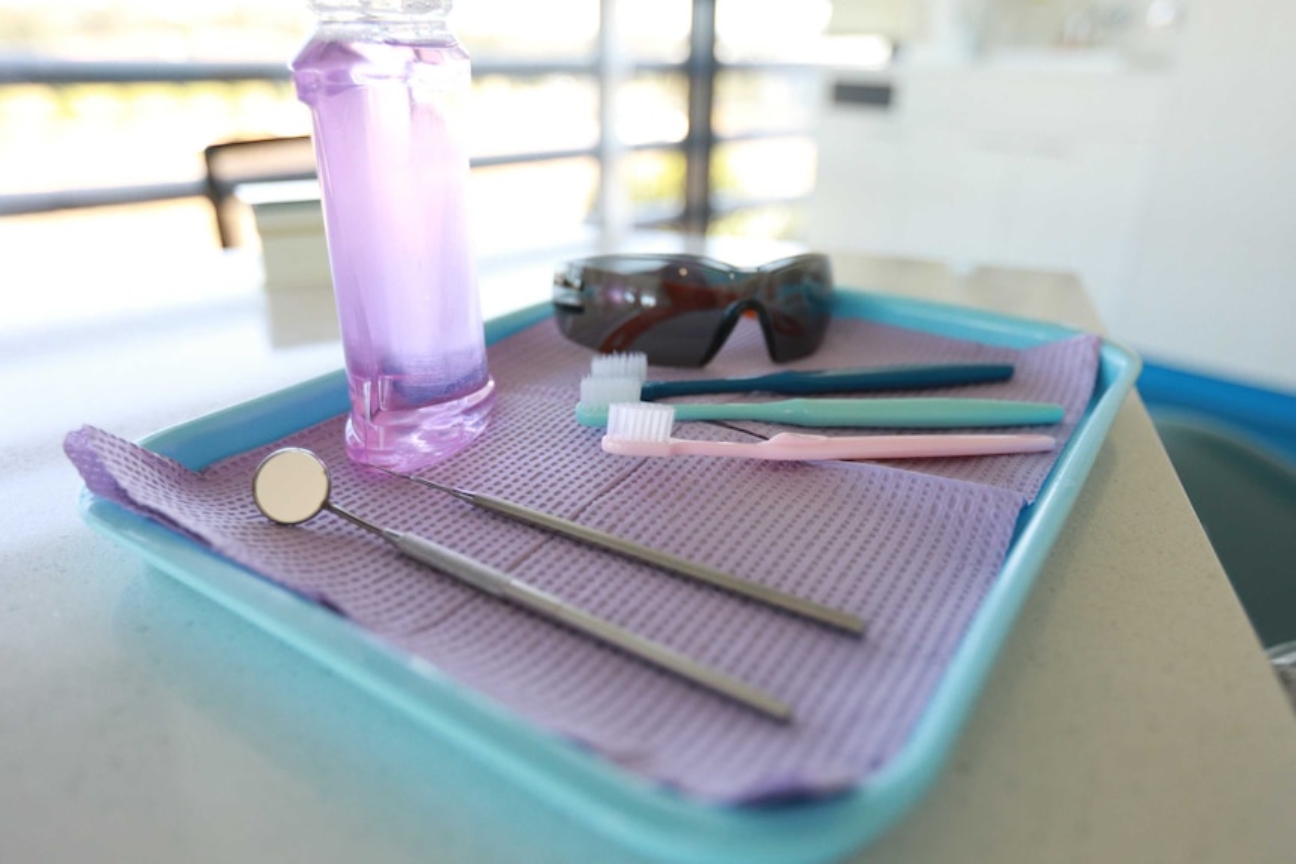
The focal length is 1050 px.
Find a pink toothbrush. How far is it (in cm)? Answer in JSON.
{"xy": [797, 448], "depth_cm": 35.8}
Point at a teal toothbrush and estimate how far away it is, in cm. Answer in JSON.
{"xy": [829, 407], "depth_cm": 39.1}
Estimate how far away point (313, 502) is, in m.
0.326
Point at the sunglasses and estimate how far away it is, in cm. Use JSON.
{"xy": [692, 305], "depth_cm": 45.7}
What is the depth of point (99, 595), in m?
0.321
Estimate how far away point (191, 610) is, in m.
0.312
